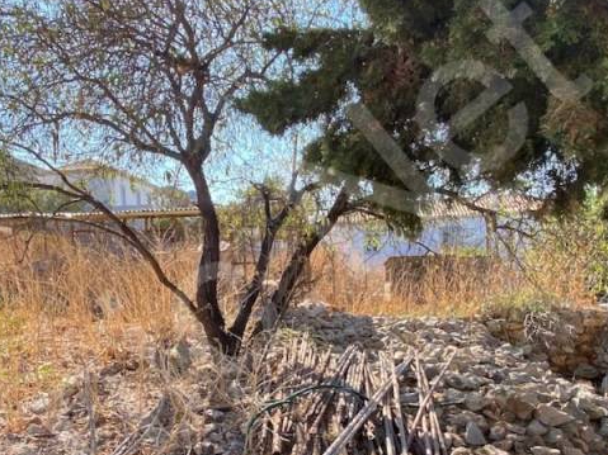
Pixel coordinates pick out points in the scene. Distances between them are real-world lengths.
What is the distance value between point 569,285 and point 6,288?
6514 millimetres

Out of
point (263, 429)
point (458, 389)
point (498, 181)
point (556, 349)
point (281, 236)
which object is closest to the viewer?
point (498, 181)

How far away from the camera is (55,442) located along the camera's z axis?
316 centimetres

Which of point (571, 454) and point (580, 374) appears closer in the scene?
point (571, 454)

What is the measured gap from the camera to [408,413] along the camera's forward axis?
3479mm

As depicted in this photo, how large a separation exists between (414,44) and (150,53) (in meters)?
2.01

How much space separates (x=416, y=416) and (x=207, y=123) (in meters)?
2.35

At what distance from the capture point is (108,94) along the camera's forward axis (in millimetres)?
3886

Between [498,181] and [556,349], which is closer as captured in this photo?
[498,181]

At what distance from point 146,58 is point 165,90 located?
0.80 ft

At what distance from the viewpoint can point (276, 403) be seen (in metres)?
3.20

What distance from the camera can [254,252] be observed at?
5.02 meters

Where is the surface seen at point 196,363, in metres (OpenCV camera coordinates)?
(-0.81, 1.01, 4.32)

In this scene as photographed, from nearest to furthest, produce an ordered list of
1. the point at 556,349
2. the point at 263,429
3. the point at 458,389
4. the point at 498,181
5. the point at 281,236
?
the point at 498,181 < the point at 263,429 < the point at 458,389 < the point at 281,236 < the point at 556,349

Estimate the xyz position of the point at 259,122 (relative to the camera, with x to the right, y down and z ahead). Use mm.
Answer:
(-235, -511, 3077)

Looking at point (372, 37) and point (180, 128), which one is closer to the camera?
point (372, 37)

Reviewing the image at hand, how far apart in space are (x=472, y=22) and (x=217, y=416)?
8.35 ft

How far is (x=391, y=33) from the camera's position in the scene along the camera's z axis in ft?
7.89

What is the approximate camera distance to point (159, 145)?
4.18 metres

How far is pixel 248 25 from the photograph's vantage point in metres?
3.98

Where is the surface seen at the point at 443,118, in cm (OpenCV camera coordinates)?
(55, -43, 258)

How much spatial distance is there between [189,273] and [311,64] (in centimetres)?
300

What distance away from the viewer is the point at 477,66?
2173 millimetres
